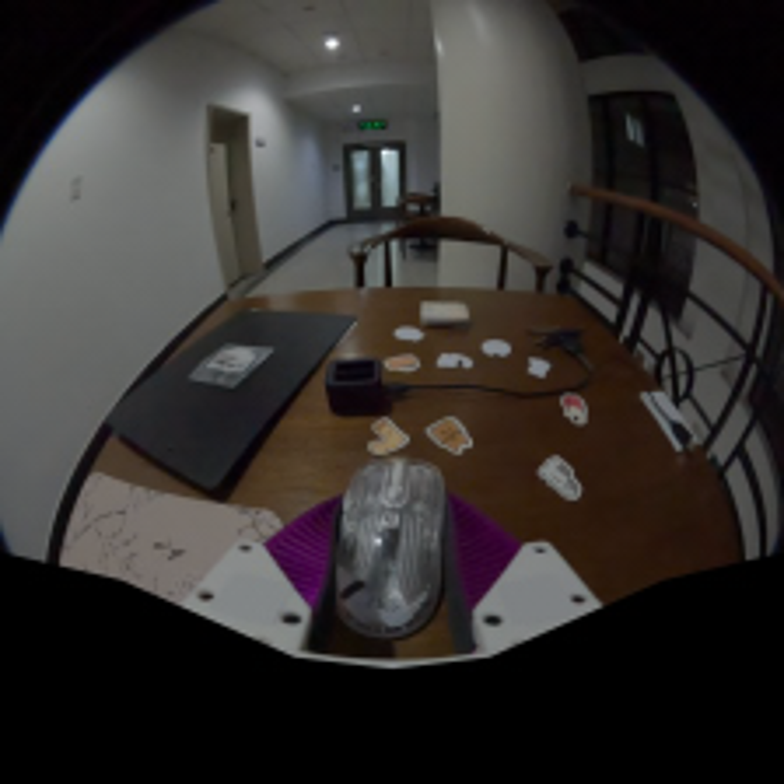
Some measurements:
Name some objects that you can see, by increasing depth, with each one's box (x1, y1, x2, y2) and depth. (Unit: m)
- sticker: [539, 455, 581, 500], 0.221 m
- sticker: [368, 416, 410, 455], 0.256 m
- sticker: [427, 416, 472, 455], 0.258 m
- black charging dock: [326, 357, 388, 416], 0.267 m
- sticker: [560, 392, 588, 427], 0.280 m
- sticker: [189, 343, 273, 388], 0.325 m
- sticker: [528, 357, 553, 378], 0.335 m
- sticker: [385, 354, 420, 371], 0.348 m
- sticker: [483, 340, 511, 357], 0.371 m
- sticker: [396, 326, 424, 343], 0.402 m
- white box: [420, 301, 469, 326], 0.416 m
- wooden chair: [350, 217, 553, 290], 1.048 m

